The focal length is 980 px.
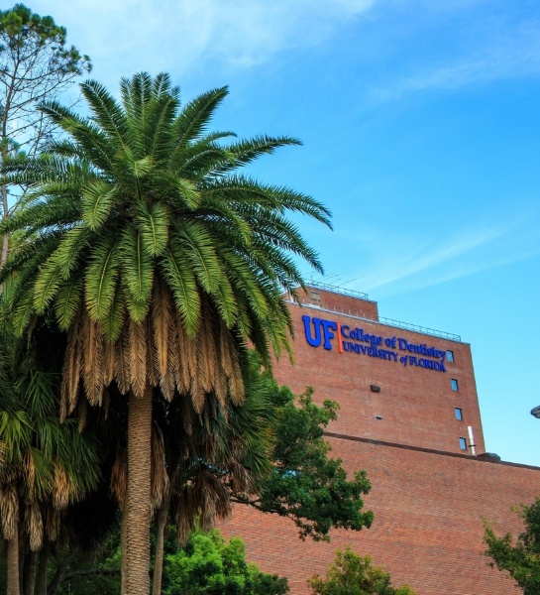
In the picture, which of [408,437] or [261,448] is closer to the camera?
[261,448]

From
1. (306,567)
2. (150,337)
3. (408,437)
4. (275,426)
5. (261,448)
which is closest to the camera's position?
(150,337)

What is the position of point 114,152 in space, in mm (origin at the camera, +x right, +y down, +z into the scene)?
(-3279, -3059, 20703)

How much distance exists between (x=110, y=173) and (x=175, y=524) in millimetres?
9031

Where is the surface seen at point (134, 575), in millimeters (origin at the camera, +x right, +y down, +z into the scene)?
(-2587, 5296, 18719)

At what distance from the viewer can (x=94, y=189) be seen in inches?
757

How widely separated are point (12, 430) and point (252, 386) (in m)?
6.59

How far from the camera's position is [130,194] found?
791 inches

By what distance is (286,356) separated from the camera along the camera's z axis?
6869cm

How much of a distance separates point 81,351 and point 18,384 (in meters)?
2.11

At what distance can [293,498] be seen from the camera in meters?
29.5

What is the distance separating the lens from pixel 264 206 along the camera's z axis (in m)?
21.4

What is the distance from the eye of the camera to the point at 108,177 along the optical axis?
21.1m

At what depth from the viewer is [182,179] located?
19.2m

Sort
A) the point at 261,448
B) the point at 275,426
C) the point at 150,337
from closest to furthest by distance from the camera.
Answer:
the point at 150,337, the point at 261,448, the point at 275,426

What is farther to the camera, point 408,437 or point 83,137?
point 408,437

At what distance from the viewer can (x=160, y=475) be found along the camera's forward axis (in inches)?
832

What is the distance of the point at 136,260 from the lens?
19.1 m

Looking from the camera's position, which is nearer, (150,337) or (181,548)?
(150,337)

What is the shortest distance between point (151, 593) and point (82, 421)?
881 centimetres

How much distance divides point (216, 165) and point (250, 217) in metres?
1.36

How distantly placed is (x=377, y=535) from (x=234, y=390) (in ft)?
113

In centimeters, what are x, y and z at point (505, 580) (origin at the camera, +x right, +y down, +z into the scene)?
(1400, 1679, 5831)
